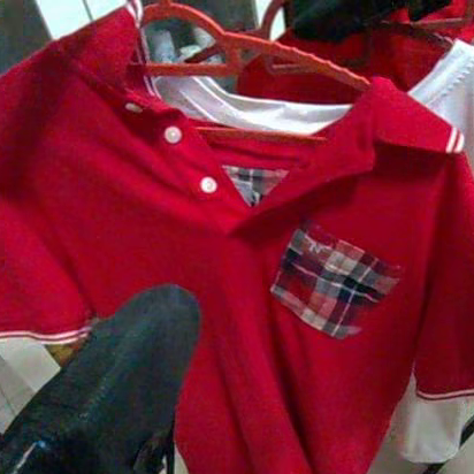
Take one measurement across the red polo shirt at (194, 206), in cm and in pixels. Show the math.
Real size ~ 40.2 cm
Opposite edges: (21, 64), (407, 382)
Size in the image = sqrt((407 - 21)**2 + (382 - 64)**2) = 500 px
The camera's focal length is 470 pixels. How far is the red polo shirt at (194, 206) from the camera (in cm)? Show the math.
Distance from the camera = focal length * real size / size in the image = 470 * 40.2 / 500 = 37.8 cm
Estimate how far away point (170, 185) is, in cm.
33.0
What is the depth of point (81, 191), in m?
0.344
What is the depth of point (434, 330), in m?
0.389
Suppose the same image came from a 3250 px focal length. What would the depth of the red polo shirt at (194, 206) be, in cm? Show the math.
Distance from the camera = focal length * real size / size in the image = 3250 * 40.2 / 500 = 261.3 cm
